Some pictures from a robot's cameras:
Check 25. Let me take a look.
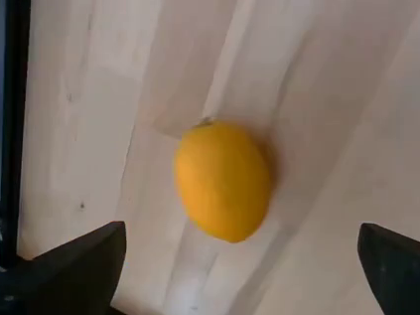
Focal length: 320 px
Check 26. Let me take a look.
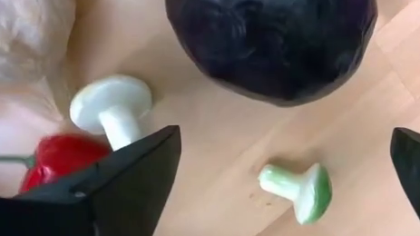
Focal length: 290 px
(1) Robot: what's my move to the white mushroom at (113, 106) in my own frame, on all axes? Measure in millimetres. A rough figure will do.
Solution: left by 67, up by 7, forward by 15
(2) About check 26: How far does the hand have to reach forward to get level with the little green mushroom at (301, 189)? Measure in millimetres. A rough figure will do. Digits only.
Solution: 28
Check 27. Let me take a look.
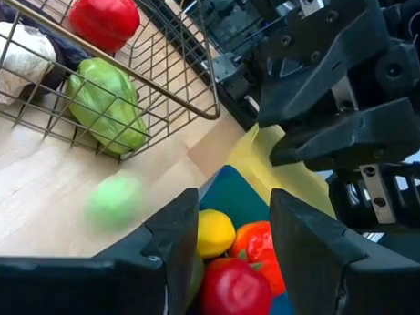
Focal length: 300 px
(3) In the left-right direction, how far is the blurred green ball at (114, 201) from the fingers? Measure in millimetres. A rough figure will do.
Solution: left by 97
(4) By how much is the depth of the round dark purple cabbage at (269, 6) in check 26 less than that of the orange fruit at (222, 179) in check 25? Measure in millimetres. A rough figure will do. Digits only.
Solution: 115
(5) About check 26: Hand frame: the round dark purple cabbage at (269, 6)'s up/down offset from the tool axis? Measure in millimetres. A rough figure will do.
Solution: up by 50
